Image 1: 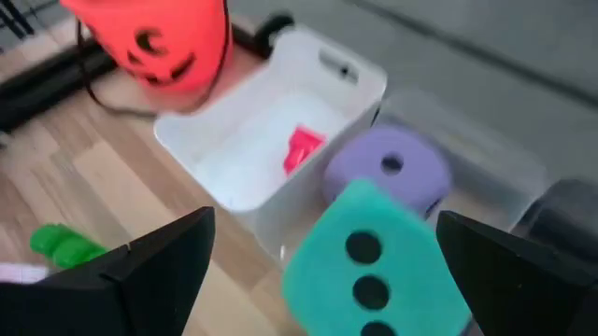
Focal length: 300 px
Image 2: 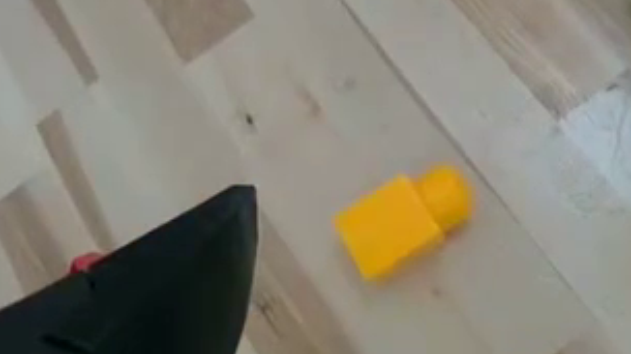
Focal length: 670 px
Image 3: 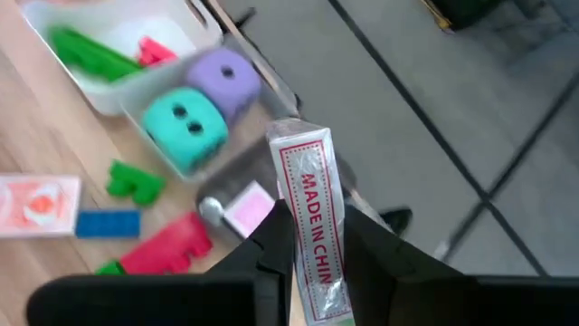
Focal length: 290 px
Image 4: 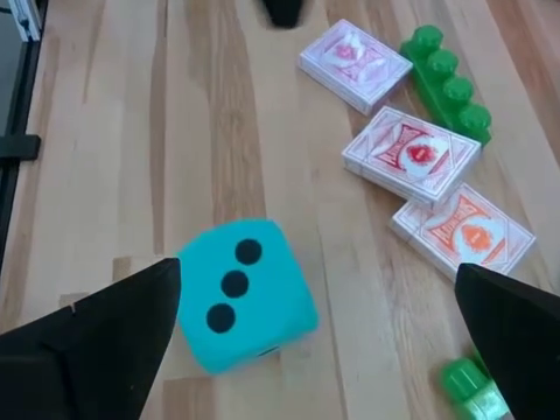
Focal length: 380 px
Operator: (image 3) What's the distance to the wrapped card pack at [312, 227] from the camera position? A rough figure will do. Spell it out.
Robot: ninety-three millimetres
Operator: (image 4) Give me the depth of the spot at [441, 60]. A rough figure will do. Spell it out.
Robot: three hundred thirty-seven millimetres
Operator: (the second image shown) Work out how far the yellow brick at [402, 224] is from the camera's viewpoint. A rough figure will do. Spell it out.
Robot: two hundred eighty-eight millimetres
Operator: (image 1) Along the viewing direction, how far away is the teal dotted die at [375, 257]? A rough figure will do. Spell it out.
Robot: one hundred forty-six millimetres
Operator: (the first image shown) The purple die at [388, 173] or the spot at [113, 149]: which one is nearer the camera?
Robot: the purple die at [388, 173]
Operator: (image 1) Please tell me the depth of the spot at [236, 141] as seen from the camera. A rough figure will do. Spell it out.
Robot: three hundred sixty millimetres
